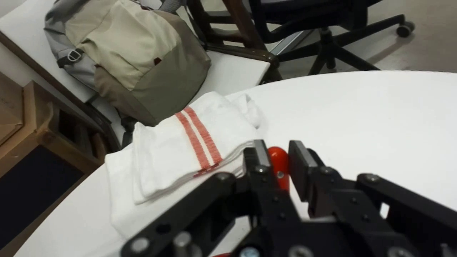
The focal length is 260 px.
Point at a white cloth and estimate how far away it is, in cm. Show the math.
Pixel: (157, 166)
Opposite edges: (110, 193), (257, 110)
Size in the image = sqrt((257 - 110)^2 + (193 - 110)^2) = 169 px
Physical size ≈ 20.4 cm
Distance from the camera = focal length * physical size / size in the image = 260 * 20.4 / 169 = 31.4 cm
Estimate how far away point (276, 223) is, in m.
0.087
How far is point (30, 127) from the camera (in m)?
0.634
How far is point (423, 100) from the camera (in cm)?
27.7
